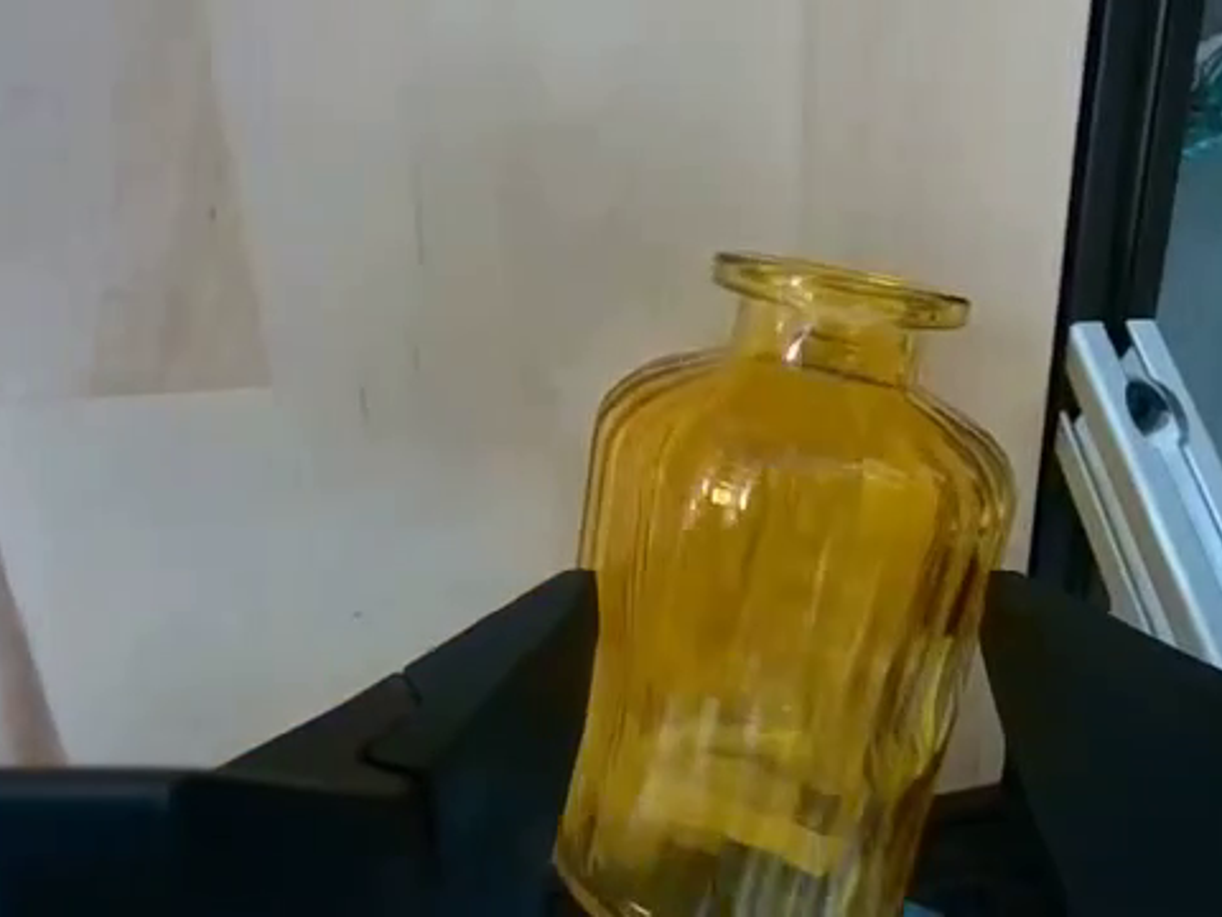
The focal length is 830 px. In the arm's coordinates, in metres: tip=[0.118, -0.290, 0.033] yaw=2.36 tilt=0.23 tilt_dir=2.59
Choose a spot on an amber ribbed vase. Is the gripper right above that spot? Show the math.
Amber ribbed vase: at (782, 561)
Spot straight below the gripper: (801, 609)
Error right in the image ≈ -0.005 m
Error up in the image ≈ 0.011 m
Image right, in the arm's axes = (cos(yaw), sin(yaw)) = (cos(2.36), sin(2.36)) = (-0.710, 0.704)
Image up, in the arm's axes = (-sin(yaw), cos(yaw)) = (-0.704, -0.710)
Move = error right · image right + error up · image up = -0.005 · (-0.710, 0.704) + 0.011 · (-0.704, -0.710) = (-0.004, -0.011) m
Goal = tip + move = (0.118, -0.290) + (-0.004, -0.011) = (0.114, -0.301) m
Distance to move = √((-0.004)² + (-0.011)²) = 0.012 m
Lined up (within 0.02 m)? 0.012 < 0.02, so yes
